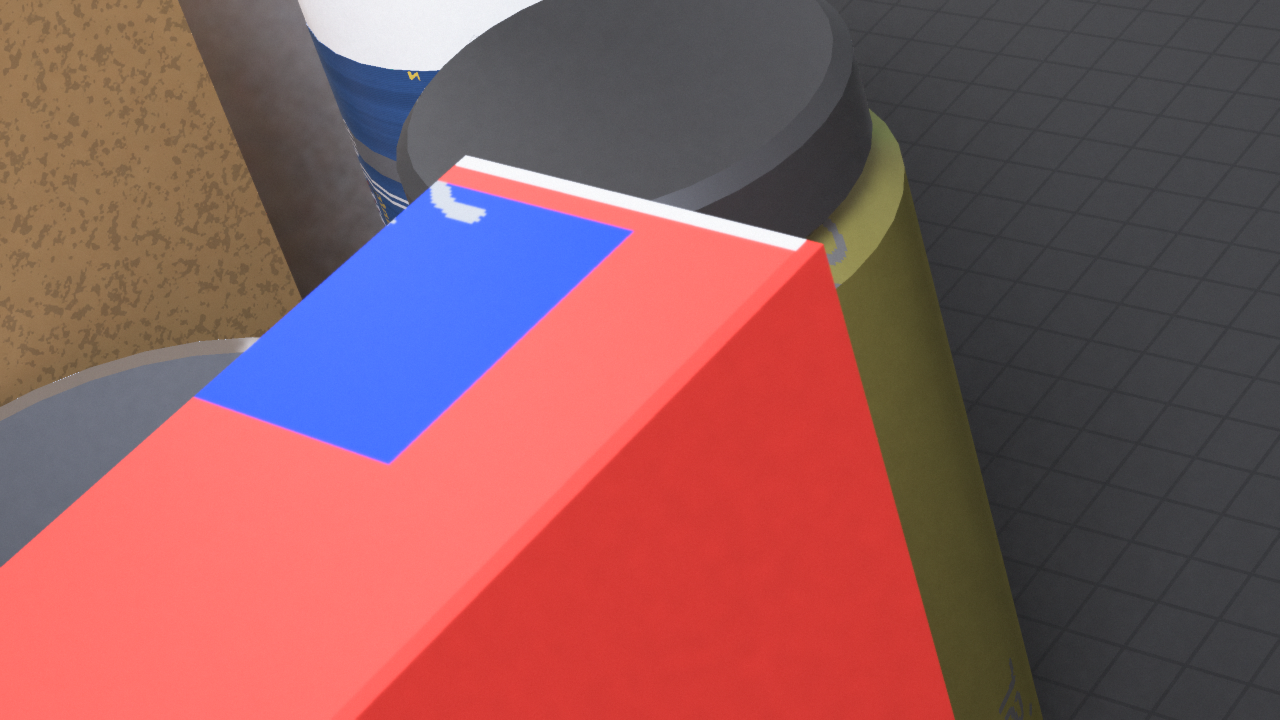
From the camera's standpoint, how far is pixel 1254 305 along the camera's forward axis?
48.6 centimetres

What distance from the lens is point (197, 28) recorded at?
491mm

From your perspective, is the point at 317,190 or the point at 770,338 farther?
the point at 317,190

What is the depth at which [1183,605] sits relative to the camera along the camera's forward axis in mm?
436

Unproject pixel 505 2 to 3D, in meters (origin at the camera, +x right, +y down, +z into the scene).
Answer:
(-0.018, -0.047, 0.385)

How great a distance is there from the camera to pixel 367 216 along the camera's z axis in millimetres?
519

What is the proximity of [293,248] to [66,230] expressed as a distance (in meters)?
0.145

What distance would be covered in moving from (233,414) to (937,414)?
160 millimetres

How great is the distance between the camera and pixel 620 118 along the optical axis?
343mm

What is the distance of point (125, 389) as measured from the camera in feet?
1.226

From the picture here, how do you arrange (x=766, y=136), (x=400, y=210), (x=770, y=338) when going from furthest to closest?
(x=400, y=210)
(x=766, y=136)
(x=770, y=338)

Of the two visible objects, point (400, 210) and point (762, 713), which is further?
point (400, 210)

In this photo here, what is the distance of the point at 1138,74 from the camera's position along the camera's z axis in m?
0.549

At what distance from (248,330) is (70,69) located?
1.96 inches

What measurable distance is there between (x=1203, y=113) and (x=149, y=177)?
0.226m

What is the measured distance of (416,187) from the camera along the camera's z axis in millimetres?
344

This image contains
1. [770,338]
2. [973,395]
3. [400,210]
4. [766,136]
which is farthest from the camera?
[973,395]

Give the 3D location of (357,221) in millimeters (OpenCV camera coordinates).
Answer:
(-50, -25, 519)

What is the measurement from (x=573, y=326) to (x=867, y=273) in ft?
0.433

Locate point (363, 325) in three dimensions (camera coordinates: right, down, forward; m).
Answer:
(-0.021, -0.003, 0.223)

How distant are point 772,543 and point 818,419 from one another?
10 mm

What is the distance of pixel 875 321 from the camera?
1.137ft

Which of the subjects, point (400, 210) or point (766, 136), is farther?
point (400, 210)
